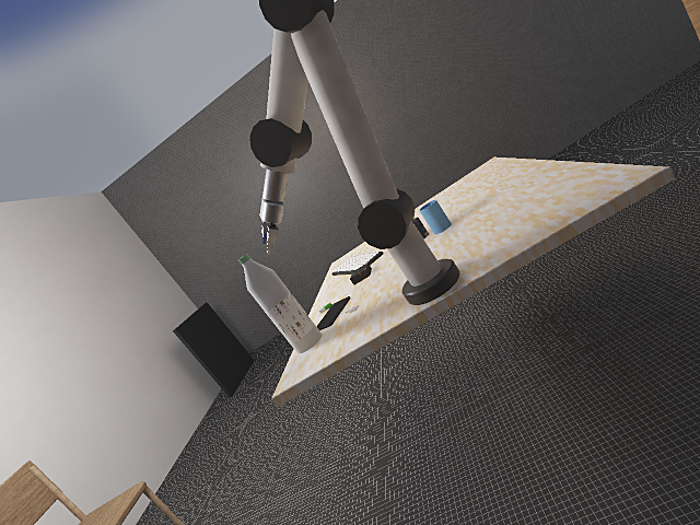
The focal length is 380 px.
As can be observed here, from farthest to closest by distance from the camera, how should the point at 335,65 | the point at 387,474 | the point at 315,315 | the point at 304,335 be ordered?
the point at 387,474 → the point at 315,315 → the point at 304,335 → the point at 335,65

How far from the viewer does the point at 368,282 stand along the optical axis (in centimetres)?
127.5

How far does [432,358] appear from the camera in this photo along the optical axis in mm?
2101

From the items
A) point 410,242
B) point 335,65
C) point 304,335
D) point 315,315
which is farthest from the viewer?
point 315,315

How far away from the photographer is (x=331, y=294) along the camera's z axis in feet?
4.712

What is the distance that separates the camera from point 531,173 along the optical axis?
1.209m

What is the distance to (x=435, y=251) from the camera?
1.123m

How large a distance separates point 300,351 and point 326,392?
5.211 feet

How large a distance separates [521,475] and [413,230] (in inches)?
36.24

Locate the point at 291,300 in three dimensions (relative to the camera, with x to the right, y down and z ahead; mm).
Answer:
(-162, 104, 1054)

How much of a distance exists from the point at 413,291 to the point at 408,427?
1.122 m

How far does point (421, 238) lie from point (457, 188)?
943 mm

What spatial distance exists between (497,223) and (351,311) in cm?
46.6

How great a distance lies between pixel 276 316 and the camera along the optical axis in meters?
1.039

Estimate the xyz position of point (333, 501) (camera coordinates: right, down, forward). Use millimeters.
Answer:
(-72, 1013, 1619)

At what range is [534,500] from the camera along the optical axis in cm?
111.6

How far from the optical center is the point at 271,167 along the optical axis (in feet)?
2.935

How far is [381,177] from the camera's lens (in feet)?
2.614

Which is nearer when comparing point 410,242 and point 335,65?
point 335,65

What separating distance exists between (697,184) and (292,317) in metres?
2.243

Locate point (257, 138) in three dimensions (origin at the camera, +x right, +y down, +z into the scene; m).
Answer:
(-0.210, -0.282, 0.867)

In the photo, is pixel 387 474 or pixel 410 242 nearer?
pixel 410 242

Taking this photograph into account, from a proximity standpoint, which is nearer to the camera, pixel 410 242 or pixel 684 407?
pixel 410 242
